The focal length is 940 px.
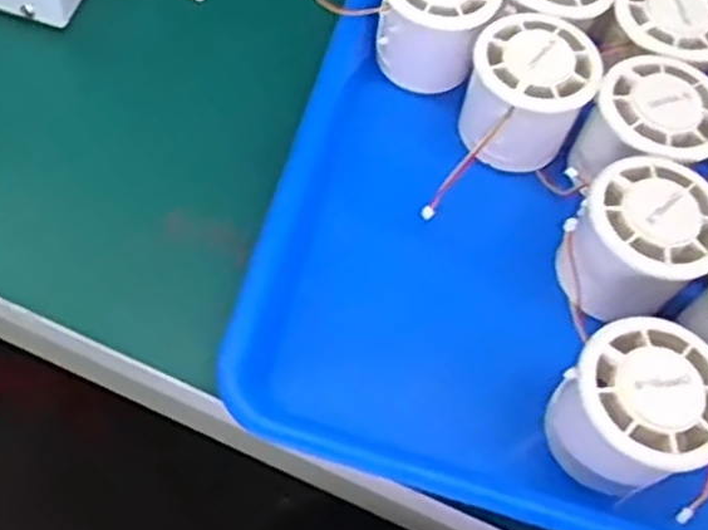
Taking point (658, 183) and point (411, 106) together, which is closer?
point (658, 183)

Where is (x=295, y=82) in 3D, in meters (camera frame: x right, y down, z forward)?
(-0.030, -0.095, 0.481)

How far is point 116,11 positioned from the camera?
0.485 meters

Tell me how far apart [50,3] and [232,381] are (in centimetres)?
22.1

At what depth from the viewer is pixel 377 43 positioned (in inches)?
18.61

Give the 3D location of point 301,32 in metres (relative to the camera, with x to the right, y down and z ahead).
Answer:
(-0.027, -0.121, 0.478)

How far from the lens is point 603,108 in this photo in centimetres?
42.4

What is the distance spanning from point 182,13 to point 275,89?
0.067 m

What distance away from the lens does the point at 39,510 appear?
3.779 feet

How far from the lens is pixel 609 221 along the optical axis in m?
0.387

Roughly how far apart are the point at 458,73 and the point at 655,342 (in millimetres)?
164

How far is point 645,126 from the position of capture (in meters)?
0.413

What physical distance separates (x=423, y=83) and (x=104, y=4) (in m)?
0.176

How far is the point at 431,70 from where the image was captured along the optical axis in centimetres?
46.3

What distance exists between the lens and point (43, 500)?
45.12 inches

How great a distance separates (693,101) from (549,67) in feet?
0.209

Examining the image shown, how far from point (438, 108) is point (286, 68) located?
81mm

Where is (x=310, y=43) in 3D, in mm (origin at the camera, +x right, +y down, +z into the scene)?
(-22, -115, 477)

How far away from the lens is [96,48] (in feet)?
1.579
